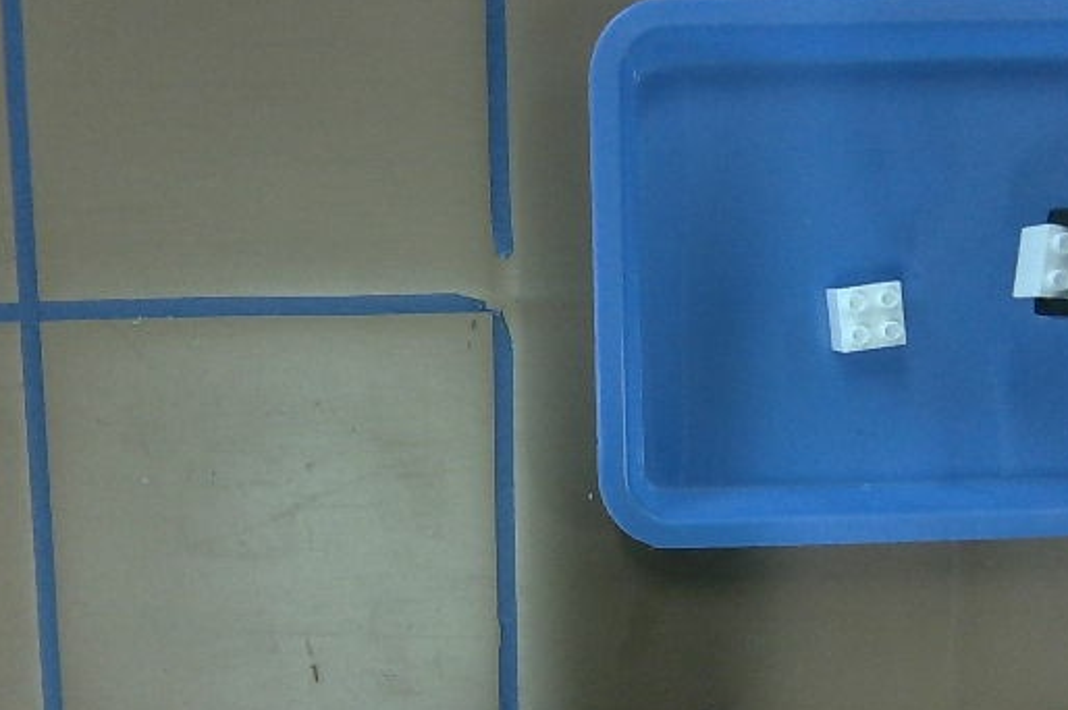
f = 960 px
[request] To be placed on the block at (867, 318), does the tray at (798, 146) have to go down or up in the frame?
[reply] Down
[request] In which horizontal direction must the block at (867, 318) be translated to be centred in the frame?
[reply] Left
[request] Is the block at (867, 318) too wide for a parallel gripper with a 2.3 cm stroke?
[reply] Yep
